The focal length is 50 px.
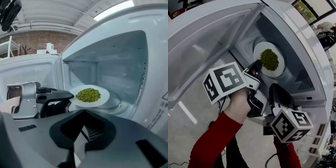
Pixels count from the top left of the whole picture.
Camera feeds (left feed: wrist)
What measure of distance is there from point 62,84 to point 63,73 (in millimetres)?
54

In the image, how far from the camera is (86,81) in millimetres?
365

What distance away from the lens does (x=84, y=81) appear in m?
0.351

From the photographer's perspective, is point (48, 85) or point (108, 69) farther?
point (108, 69)

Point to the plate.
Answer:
(103, 98)

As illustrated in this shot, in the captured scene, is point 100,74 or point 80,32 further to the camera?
point 80,32

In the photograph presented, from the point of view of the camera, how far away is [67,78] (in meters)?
0.268

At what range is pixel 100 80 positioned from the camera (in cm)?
39.5

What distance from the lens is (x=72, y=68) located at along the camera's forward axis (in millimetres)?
271

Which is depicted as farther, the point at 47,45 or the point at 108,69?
the point at 47,45

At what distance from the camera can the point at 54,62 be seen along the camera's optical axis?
8.25 inches

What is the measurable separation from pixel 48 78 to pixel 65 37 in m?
2.142

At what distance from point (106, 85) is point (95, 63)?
0.177 metres

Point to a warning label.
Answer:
(167, 96)

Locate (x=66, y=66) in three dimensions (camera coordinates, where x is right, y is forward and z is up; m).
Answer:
(-0.083, 0.245, 0.085)

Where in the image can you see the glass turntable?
(114,101)

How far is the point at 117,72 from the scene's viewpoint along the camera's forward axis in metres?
0.283

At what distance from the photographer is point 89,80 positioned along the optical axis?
380mm

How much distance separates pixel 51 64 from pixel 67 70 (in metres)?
0.082

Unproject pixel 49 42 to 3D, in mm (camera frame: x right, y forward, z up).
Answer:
(-1126, 1269, 1335)
